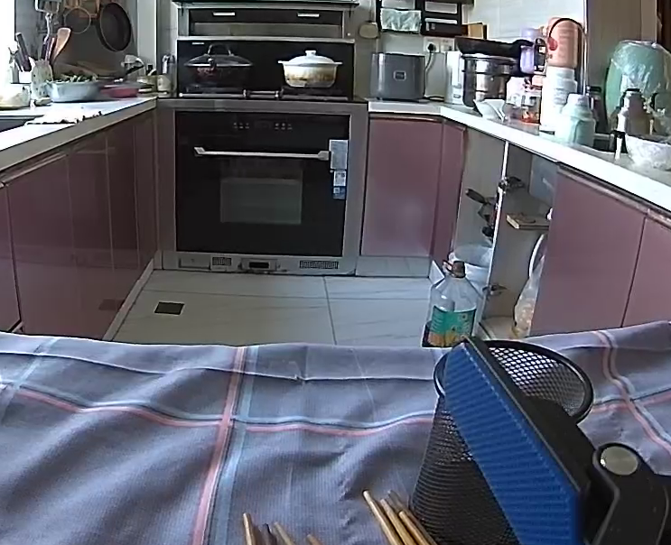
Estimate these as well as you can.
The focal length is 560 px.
<question>How far into the scene is the spot at (176, 226), counting from the camera?</question>
<answer>238 cm</answer>
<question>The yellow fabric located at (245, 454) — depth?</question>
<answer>can't see any yellow fabric</answer>
<question>Locate the blue checked cloth with one point.</question>
<answer>(125, 453)</answer>
